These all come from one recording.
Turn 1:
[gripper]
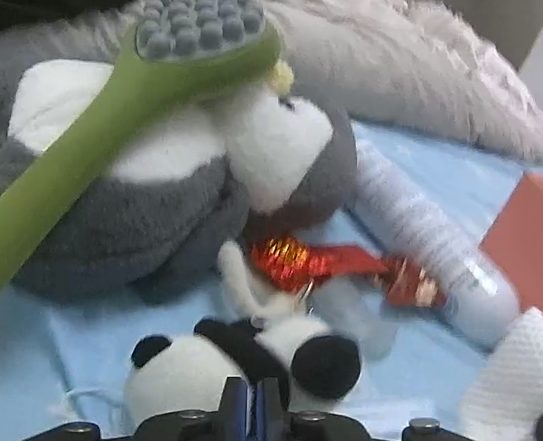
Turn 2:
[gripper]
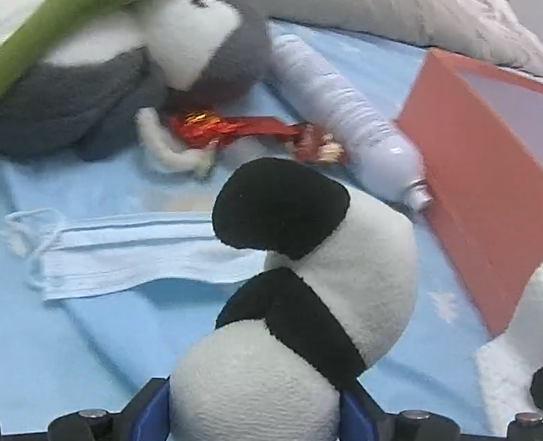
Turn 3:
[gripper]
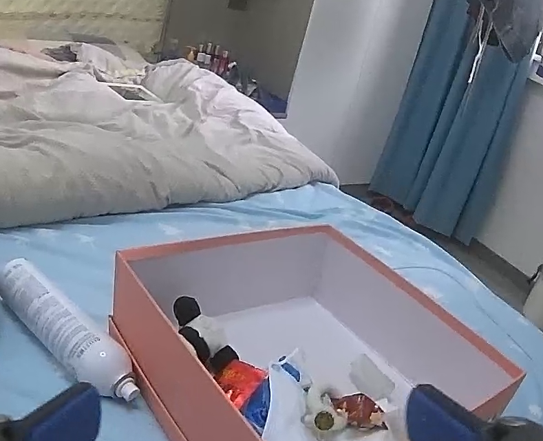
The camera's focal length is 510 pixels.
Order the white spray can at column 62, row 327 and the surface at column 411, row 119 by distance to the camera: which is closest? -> The white spray can at column 62, row 327.
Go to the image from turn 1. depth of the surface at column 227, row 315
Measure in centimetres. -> ~31.2 centimetres.
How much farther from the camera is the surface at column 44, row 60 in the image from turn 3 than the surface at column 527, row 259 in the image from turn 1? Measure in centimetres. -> 78.2 centimetres.
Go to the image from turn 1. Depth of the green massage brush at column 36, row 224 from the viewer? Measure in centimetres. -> ~21.1 centimetres.
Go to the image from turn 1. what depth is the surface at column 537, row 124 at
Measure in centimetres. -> ~95.0 centimetres.
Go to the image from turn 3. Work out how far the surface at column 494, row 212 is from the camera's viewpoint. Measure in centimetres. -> ~243.5 centimetres.
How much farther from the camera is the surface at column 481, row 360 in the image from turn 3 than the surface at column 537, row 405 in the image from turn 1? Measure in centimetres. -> 31.9 centimetres.
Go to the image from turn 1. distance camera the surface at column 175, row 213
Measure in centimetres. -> ~28.0 centimetres.
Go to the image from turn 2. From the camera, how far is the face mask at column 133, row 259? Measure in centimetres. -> ~31.0 centimetres.
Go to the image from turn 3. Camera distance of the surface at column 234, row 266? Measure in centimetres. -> ~63.9 centimetres.
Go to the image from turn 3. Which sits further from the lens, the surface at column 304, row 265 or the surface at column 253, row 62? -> The surface at column 253, row 62.
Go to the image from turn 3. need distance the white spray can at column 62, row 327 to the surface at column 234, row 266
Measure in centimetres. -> ~22.7 centimetres.
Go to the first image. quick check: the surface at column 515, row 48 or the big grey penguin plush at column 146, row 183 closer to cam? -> The big grey penguin plush at column 146, row 183.
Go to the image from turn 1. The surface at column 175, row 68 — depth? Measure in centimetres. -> ~28.1 centimetres.
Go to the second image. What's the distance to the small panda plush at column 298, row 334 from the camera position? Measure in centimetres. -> ~13.5 centimetres.
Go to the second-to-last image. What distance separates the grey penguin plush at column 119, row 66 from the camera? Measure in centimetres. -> ~36.7 centimetres.
